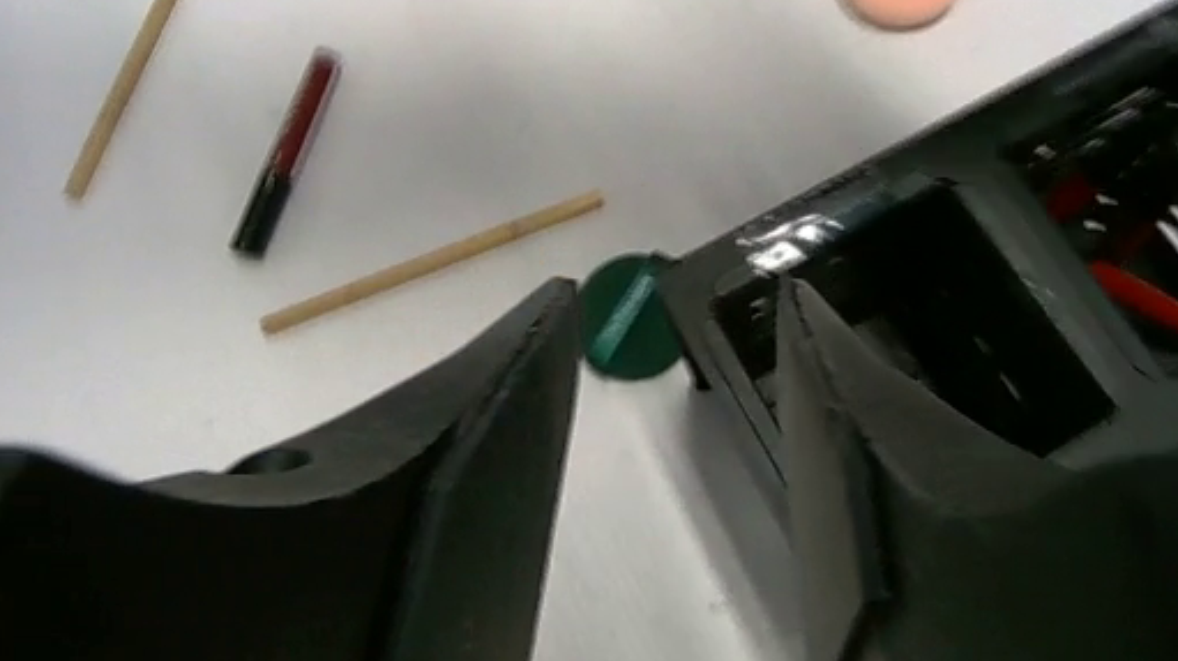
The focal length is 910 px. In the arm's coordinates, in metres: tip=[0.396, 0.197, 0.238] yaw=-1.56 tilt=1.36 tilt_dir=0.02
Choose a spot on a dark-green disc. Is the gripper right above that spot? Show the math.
Dark-green disc: at (630, 342)
Spot straight below the gripper: (720, 505)
Error right in the image ~ -0.036 m
Error up in the image ~ 0.062 m
Image right, in the arm's axes = (cos(yaw), sin(yaw)) = (cos(-1.56), sin(-1.56)) = (0.011, -1.000)
Image up, in the arm's axes = (-sin(yaw), cos(yaw)) = (1.000, 0.011)
Move = error right * image right + error up * image up = -0.036 * (0.011, -1.000) + 0.062 * (1.000, 0.011) = (0.062, 0.037) m
Goal = tip + move = (0.396, 0.197) + (0.062, 0.037) = (0.458, 0.234) m
Distance to move = sqrt(0.062**2 + 0.037**2) = 0.072 m
Lined up (within 0.02 m)? 0.072 >= 0.02, so no
